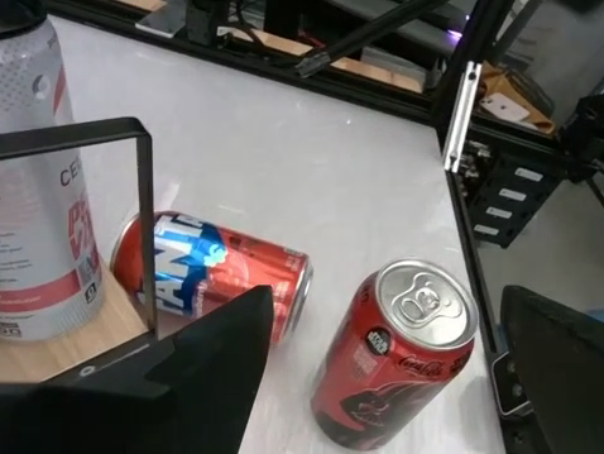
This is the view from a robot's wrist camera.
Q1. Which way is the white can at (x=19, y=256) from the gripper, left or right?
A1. Left.

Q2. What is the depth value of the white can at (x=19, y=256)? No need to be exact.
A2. About 16 cm.

